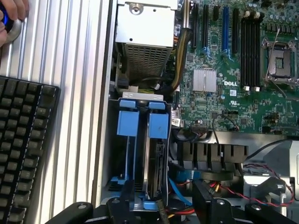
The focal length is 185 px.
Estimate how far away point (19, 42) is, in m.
0.35
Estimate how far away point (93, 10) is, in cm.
36.7
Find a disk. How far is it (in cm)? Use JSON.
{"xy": [158, 156], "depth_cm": 19.8}
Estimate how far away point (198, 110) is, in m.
0.34
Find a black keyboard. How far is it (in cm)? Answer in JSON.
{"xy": [23, 149], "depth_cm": 30.5}
